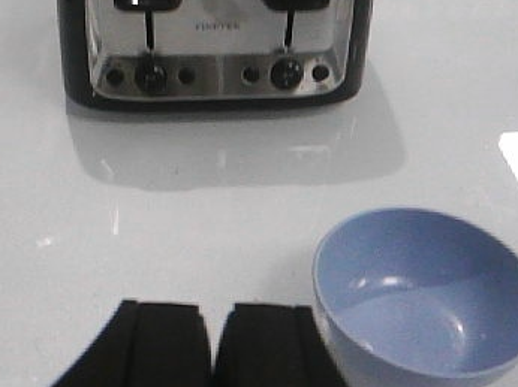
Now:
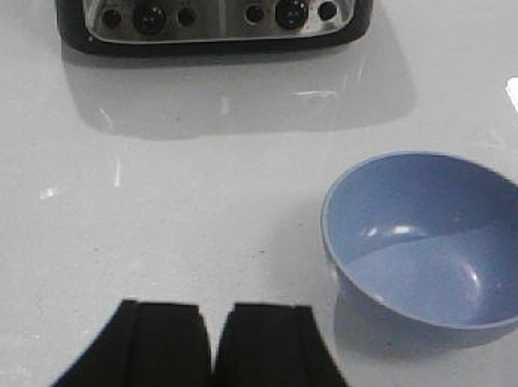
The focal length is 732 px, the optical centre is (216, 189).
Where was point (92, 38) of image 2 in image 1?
[95, 94]
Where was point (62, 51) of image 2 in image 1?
[66, 106]
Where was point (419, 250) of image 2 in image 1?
[407, 301]
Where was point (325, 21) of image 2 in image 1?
[319, 82]
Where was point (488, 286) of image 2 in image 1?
[473, 336]
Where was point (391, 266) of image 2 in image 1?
[380, 316]
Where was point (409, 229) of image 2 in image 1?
[397, 280]
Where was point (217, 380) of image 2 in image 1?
on the gripper
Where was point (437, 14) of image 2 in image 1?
[426, 76]
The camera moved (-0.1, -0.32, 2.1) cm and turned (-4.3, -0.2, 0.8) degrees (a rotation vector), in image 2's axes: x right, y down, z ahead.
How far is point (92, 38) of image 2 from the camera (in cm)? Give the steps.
Same point in image 1: (95, 94)
Lens distortion: small
Without the rotation = (95, 94) rotated by (4.3, 0.2, -0.8) degrees = (94, 39)
Parallax in x = 94 - 92 = 2 px, too small to triangulate
Depth ≈ 59.9 cm
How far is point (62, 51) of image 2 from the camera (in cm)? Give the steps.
Same point in image 1: (66, 106)
Lens distortion: small
Without the rotation = (66, 106) rotated by (4.3, 0.2, -0.8) degrees = (65, 52)
Parallax in x = 65 - 62 = 3 px, too small to triangulate
Depth ≈ 64.1 cm
